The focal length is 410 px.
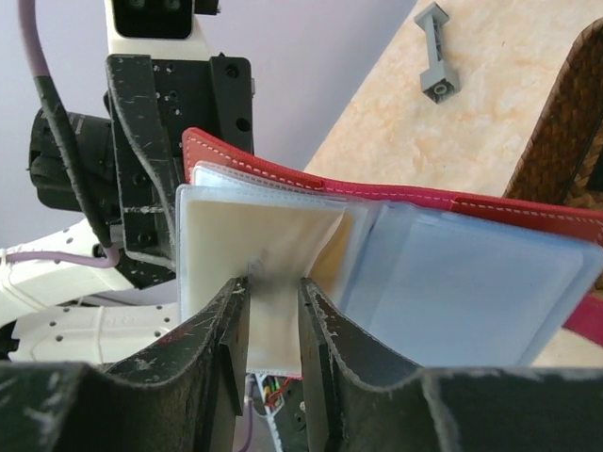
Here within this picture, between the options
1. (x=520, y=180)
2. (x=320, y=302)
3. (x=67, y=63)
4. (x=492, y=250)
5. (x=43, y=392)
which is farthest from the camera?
(x=67, y=63)

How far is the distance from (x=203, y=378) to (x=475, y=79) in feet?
1.630

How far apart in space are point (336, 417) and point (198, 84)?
0.195m

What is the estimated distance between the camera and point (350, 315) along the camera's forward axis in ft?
0.491

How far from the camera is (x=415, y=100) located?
0.540 metres

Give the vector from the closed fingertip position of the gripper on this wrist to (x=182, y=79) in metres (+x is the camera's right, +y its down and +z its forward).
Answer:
(-0.052, -0.099, 0.065)

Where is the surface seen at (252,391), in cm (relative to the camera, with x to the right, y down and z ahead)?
(-7.4, 24.5, 59.8)

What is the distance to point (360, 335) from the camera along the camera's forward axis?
3.60 inches

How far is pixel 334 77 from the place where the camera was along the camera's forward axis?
686mm

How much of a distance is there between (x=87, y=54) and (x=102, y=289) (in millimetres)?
371

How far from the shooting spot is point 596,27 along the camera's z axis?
0.299 meters

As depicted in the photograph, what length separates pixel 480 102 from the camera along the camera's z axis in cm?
45.8

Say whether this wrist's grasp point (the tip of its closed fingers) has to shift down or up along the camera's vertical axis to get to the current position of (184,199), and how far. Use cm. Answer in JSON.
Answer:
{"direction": "up", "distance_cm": 3.0}

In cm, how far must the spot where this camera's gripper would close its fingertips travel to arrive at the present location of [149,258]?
8.1

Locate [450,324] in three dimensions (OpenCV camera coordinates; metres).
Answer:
(0.054, 0.036, 0.149)

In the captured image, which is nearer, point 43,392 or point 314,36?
point 43,392

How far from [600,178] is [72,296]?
45.9 cm

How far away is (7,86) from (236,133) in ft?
1.701

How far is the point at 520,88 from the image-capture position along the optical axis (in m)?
0.424

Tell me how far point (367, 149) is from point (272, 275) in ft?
1.556

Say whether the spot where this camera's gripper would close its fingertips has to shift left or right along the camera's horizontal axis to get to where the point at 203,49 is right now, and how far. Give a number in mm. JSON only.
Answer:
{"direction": "left", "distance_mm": 44}

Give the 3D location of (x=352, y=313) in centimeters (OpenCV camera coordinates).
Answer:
(1.9, 3.2, 14.9)

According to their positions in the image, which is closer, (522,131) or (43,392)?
(43,392)

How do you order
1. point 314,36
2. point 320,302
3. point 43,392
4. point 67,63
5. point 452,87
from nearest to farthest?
point 43,392
point 320,302
point 452,87
point 67,63
point 314,36

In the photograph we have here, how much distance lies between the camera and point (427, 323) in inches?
5.87

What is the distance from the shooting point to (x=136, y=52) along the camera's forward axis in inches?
8.30

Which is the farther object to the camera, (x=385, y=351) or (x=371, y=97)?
(x=371, y=97)
